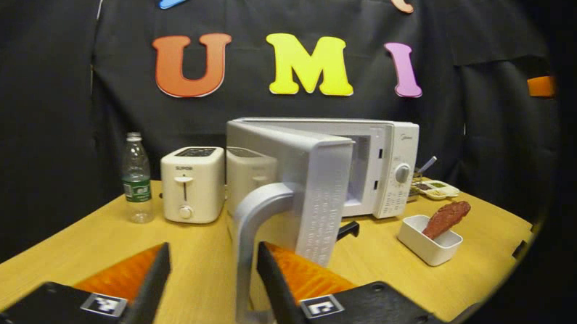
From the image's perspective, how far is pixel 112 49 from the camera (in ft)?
1.84

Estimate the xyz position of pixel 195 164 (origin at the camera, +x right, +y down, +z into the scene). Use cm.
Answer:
(-16.9, 0.6, 40.1)

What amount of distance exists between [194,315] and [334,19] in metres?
1.12

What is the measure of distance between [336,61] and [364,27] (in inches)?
10.86

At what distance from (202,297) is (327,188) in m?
0.23

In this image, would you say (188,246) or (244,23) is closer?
(188,246)

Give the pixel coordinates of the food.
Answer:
(446, 217)

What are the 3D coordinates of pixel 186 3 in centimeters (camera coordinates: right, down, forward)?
(-35.2, -72.5, 65.4)

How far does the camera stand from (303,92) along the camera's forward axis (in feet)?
2.71

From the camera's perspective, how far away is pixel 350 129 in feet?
1.43

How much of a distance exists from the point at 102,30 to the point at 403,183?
110.1 centimetres

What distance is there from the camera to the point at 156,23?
2.069 feet

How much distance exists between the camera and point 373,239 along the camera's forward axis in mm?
409

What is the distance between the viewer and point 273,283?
102 millimetres

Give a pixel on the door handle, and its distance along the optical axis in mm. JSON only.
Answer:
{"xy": [245, 255], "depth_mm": 138}

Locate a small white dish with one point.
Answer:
[425,243]

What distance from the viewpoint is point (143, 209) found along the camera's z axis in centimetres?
38.1

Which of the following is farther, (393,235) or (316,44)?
(316,44)

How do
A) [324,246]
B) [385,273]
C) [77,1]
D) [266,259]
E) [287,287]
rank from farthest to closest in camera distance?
[77,1] → [385,273] → [324,246] → [266,259] → [287,287]

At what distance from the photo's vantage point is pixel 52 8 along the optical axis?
0.28m
